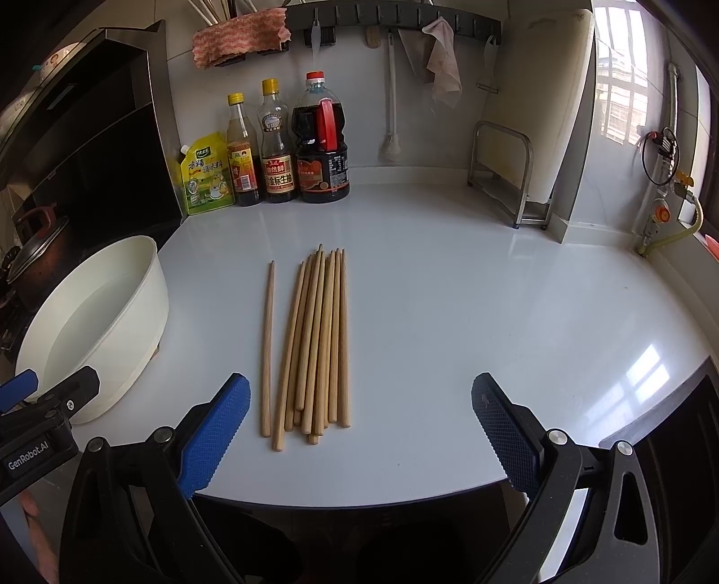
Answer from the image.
In terms of distance to the camera, which is greater: point <470, 173> or point <314, 216>?

point <470, 173>

Along the viewing direction, how far away is point <409, 86>? Report lengths in centimeters.

42.7

What is the true 3D distance from point <579, 332> to point <314, 216>? Report lengths in centimeters.

44.3

